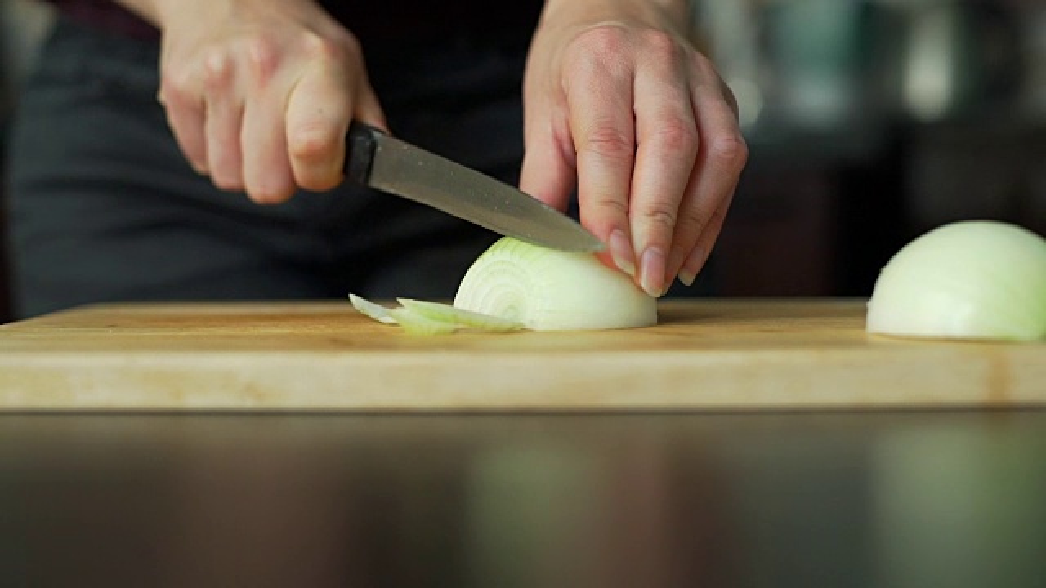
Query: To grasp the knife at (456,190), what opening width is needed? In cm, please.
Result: 1.9
